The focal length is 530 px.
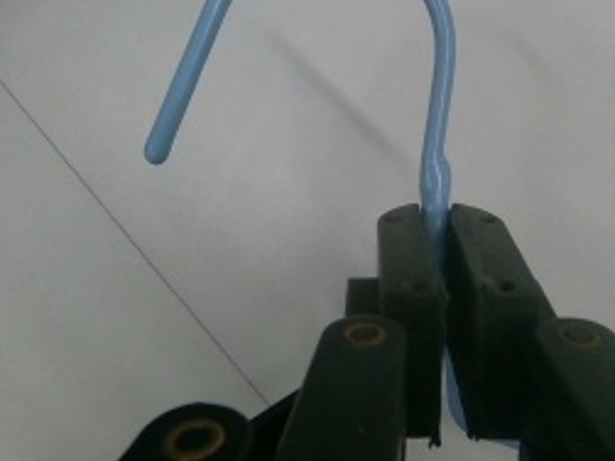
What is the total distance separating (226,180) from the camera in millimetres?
159

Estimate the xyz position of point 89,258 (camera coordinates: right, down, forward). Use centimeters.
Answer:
(-6.0, 0.8, 16.0)

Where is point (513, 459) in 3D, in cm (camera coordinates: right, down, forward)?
(5.5, 6.2, 13.6)

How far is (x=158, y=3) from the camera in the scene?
0.170 meters

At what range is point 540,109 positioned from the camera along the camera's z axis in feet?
0.495

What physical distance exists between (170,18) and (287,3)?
3.6 centimetres

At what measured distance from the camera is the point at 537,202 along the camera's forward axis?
0.481 feet

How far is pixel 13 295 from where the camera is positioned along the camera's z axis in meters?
0.160

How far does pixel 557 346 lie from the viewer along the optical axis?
0.211ft

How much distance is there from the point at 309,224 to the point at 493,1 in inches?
3.54

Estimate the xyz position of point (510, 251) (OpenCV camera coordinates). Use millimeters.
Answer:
(33, 3, 82)

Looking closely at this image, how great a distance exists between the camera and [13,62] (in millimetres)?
172

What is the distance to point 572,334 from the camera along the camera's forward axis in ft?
0.218

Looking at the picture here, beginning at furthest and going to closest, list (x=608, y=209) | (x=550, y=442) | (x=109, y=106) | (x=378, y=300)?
(x=109, y=106)
(x=608, y=209)
(x=378, y=300)
(x=550, y=442)

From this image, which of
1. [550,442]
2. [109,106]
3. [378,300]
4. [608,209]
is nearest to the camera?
[550,442]

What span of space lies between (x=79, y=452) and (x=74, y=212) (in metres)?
0.065

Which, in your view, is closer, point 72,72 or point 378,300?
point 378,300

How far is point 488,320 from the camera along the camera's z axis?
0.071 meters

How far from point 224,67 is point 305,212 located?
51 millimetres

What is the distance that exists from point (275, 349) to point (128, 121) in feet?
0.260

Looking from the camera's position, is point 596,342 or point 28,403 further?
point 28,403

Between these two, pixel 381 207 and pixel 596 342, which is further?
pixel 381 207

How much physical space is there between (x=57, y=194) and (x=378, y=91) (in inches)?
3.83
